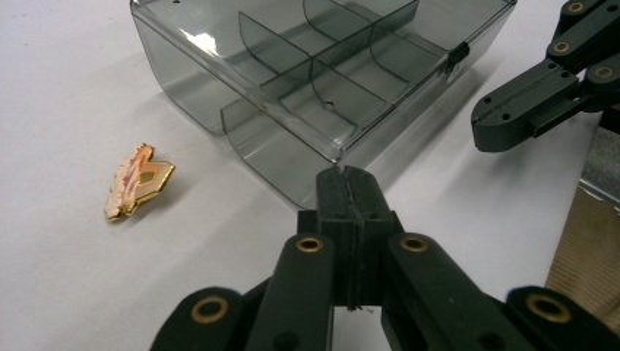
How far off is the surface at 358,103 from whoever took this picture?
~7.6 in
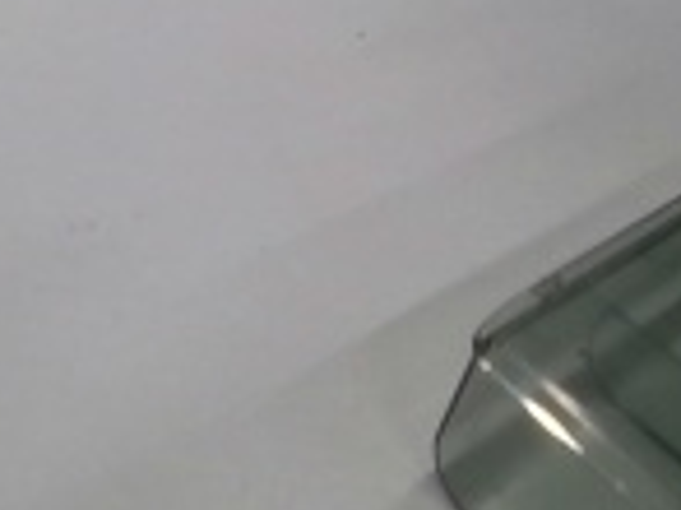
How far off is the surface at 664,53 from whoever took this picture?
~17.1 in
